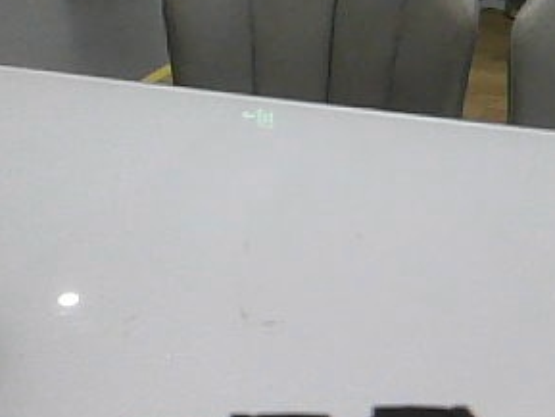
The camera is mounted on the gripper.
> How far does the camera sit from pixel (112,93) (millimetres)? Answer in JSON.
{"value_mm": 1021}
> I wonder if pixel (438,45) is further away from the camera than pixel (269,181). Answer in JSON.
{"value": true}
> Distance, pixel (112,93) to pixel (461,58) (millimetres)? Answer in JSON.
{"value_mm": 500}
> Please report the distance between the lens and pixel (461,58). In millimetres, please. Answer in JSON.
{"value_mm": 1273}
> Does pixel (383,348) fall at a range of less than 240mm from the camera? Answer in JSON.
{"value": false}
